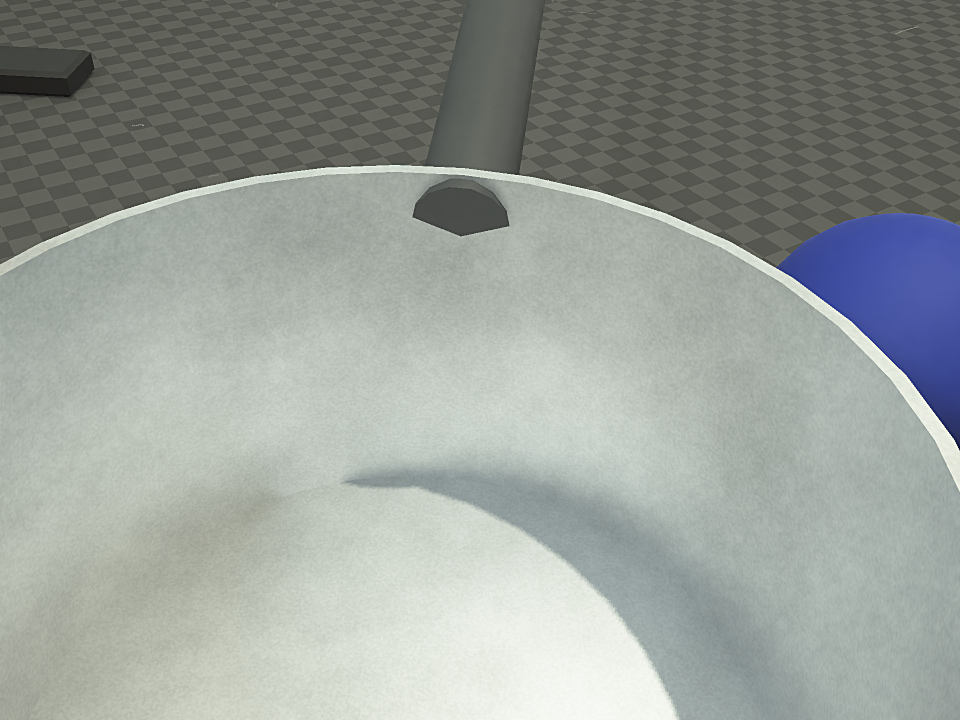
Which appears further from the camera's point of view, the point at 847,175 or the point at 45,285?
the point at 847,175

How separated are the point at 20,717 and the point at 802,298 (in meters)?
0.177

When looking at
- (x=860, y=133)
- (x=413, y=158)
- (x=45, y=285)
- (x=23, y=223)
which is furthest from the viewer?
(x=860, y=133)

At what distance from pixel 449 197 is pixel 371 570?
0.094 m

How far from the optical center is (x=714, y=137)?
42.6 cm

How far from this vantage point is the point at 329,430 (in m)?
0.240

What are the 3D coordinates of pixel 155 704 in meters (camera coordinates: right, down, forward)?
(-0.070, 0.074, 0.201)

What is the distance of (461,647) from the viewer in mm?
215

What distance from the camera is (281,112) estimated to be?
431mm

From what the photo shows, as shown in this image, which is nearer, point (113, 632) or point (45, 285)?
point (45, 285)

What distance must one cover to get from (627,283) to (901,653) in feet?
0.291

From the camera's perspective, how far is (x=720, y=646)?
0.217 m

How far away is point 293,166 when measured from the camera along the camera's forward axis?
0.392m

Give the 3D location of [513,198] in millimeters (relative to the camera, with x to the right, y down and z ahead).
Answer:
(7, -34, 199)

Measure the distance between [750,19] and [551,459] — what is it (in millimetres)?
401

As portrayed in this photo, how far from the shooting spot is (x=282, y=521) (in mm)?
241

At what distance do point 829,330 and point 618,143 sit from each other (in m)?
0.270

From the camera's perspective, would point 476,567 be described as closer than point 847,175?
Yes

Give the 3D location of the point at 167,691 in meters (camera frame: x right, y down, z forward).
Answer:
(-0.068, 0.072, 0.204)

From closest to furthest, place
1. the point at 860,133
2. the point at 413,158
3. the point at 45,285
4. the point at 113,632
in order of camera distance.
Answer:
1. the point at 45,285
2. the point at 113,632
3. the point at 413,158
4. the point at 860,133

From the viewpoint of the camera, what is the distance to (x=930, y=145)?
0.427 m

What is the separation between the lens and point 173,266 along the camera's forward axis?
0.633 feet

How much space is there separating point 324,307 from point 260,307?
1.5 cm
